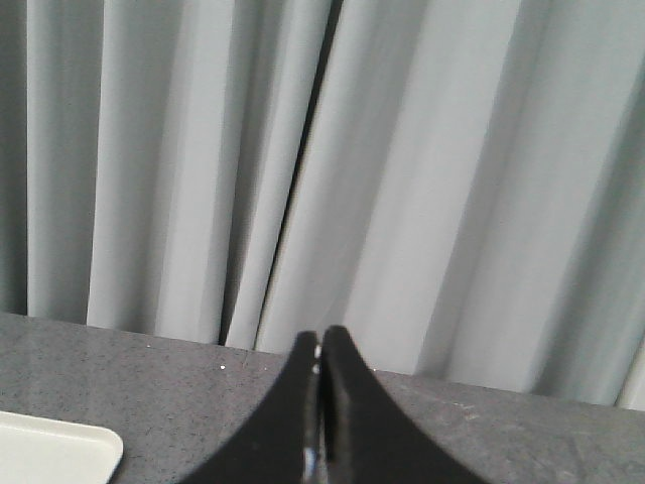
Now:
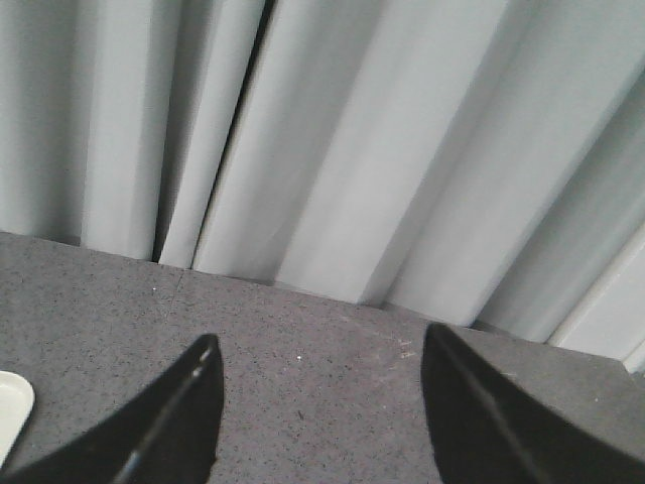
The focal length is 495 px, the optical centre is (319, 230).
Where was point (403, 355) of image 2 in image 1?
[467, 417]
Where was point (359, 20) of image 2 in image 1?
[382, 115]
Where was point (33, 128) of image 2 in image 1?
[124, 229]
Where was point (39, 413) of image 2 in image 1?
[127, 464]
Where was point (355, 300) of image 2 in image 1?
[411, 372]
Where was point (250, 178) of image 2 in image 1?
[303, 254]
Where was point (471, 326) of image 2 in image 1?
[532, 391]
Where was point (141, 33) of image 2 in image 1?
[213, 140]
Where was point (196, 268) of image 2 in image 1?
[258, 349]
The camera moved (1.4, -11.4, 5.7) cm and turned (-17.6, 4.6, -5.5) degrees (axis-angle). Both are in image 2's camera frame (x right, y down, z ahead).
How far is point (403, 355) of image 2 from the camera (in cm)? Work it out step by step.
Match in image 1: (467, 417)
Lens distortion: small
With the camera's turn undone = (467, 417) rotated by (17.6, -4.6, 5.5) degrees = (406, 265)
Parallax in y = 265 - 355 = -90 px
Pixels from centre = 265 - 230 = 35 px
Depth = (focal length * move down - pixels from centre * move ahead) / parallax = (495 * (-11.4) - 35 * 5.7) / (-90) = (-5643 - 199.5) / (-90) = -5842.5 / (-90) = 64.9 cm
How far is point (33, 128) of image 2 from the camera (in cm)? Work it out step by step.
Match in image 1: (124, 229)
Lens distortion: small
With the camera's turn undone = (124, 229) rotated by (17.6, -4.6, 5.5) degrees = (72, 46)
Parallax in y = 46 - 128 = -82 px
Pixels from centre = 46 - 230 = -184 px
Depth = (focal length * move down - pixels from centre * move ahead) / parallax = (495 * (-11.4) - (-184) * 5.7) / (-82) = (-5643 - (-1048.8)) / (-82) = -4594.2 / (-82) = 56.0 cm
